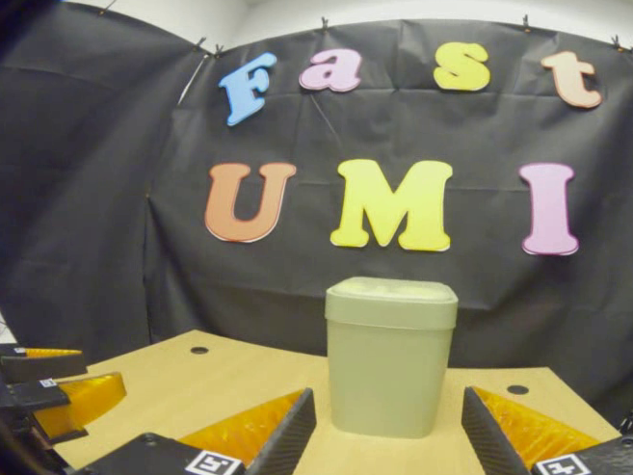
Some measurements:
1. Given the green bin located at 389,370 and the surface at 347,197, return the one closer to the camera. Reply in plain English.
The green bin located at 389,370 is nearer the lens.
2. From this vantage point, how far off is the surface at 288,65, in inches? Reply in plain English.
Its depth is about 41.0 inches.
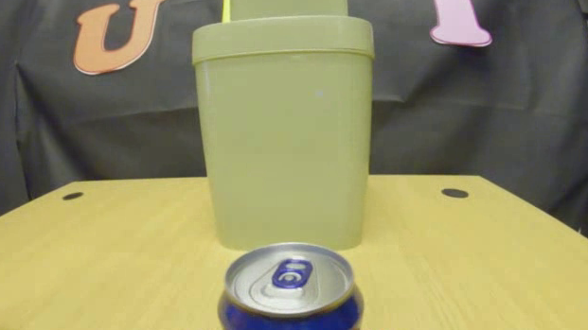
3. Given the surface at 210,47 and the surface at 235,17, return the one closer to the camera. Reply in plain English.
The surface at 210,47 is nearer the lens.
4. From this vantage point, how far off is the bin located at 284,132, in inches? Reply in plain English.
Its depth is about 12.6 inches.
